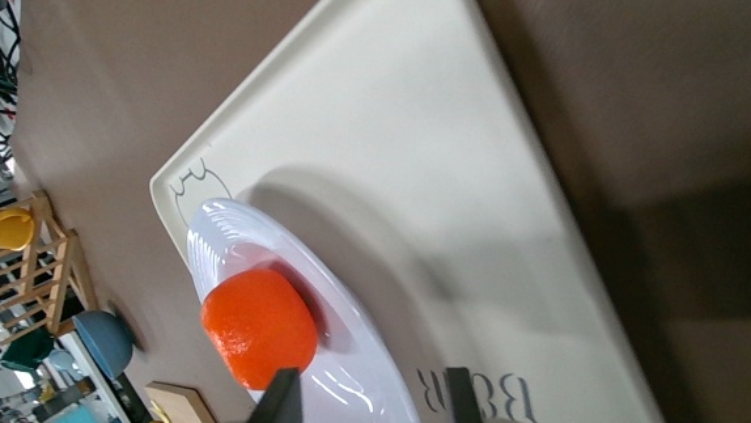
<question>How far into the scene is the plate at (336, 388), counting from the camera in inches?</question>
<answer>12.4</answer>
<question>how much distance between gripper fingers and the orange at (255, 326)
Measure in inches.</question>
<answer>5.0</answer>
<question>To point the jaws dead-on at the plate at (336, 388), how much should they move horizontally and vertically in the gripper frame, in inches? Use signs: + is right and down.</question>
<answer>(-1.2, 2.8)</answer>
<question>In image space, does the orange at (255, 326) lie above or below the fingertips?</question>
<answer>above</answer>
